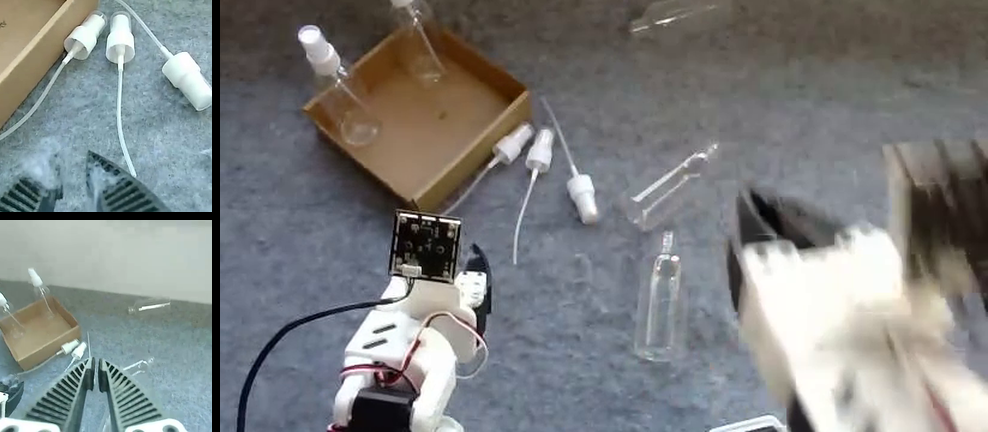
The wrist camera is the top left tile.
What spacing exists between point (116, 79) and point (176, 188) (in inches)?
3.75

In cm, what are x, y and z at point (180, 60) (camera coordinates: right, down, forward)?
(5.5, -3.3, 23.2)

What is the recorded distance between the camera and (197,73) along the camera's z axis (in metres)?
0.227

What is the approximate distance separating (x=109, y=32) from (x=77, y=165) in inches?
4.98

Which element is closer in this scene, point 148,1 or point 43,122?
point 43,122

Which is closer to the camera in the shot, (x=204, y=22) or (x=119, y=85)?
(x=119, y=85)

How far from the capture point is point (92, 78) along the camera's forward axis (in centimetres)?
24.4

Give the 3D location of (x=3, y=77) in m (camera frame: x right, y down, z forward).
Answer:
(-0.067, -0.019, 0.190)

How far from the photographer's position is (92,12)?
264 mm

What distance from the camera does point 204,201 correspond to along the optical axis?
19.5cm

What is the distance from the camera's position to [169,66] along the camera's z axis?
0.237 meters

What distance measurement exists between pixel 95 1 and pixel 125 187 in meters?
0.199

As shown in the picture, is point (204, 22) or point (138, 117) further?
point (204, 22)

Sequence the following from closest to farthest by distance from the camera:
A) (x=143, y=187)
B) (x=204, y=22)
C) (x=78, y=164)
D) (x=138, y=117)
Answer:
1. (x=143, y=187)
2. (x=78, y=164)
3. (x=138, y=117)
4. (x=204, y=22)

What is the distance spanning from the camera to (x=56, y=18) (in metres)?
0.220

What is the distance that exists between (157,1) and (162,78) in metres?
0.090

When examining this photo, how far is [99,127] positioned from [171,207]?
0.071 meters

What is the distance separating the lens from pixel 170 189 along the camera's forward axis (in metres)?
0.198

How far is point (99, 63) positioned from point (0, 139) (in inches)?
4.03

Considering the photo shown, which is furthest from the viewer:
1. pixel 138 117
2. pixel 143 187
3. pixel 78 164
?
pixel 138 117

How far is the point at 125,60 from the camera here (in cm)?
24.7

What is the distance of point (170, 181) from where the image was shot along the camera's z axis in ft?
0.659

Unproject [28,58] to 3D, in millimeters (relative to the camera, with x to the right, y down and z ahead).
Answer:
(-53, -33, 205)
